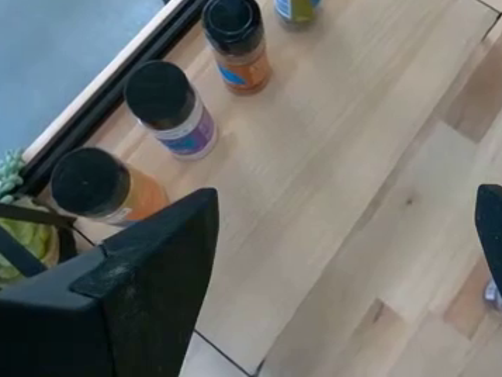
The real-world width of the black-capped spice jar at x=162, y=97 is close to 4.0 cm.
